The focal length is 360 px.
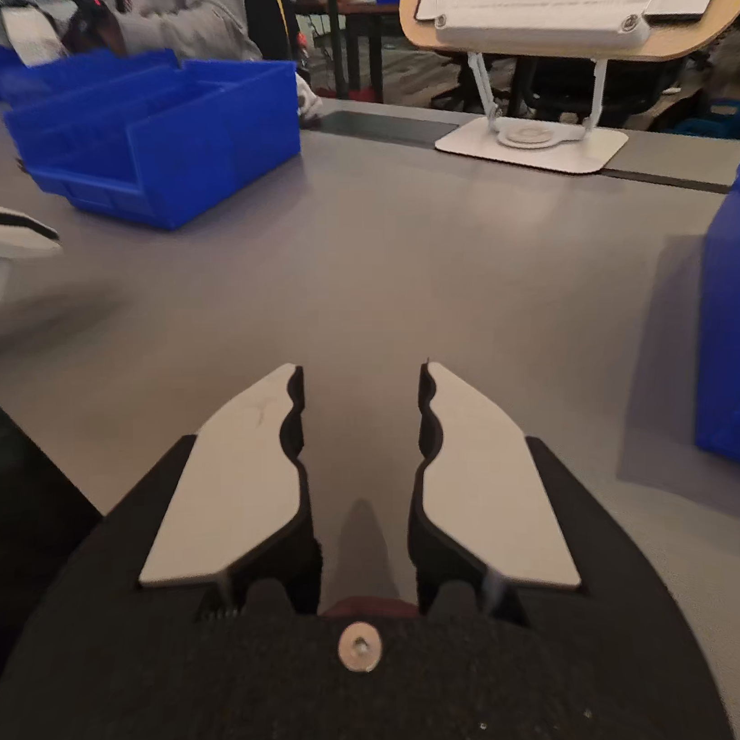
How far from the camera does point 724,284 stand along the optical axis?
247mm

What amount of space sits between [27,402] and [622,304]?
452 millimetres

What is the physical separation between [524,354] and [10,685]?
273 millimetres

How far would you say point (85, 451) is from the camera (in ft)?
0.743

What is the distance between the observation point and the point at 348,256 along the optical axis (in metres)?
0.370

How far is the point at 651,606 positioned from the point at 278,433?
79 mm

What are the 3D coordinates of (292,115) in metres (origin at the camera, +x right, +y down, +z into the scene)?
(-0.109, -0.354, 0.537)

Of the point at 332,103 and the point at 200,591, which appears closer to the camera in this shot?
the point at 200,591

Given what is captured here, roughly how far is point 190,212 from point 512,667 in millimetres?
505

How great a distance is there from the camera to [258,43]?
1.268 metres

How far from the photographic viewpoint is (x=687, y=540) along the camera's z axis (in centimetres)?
17.0

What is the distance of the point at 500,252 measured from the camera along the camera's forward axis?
1.168 ft

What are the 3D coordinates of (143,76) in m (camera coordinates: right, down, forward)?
(-0.317, -0.407, 0.537)

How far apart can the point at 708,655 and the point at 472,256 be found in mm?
309

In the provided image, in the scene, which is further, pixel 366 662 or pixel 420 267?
pixel 420 267

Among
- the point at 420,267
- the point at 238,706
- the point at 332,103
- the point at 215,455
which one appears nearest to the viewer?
the point at 238,706

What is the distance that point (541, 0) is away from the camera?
39.3cm

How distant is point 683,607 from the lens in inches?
5.96

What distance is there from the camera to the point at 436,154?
54.5cm

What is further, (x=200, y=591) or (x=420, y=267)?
(x=420, y=267)

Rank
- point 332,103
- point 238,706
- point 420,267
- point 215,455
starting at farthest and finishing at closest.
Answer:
point 332,103 > point 420,267 > point 215,455 > point 238,706

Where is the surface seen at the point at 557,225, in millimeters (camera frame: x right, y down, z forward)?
(190, -144, 383)

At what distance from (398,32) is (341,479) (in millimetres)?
2888
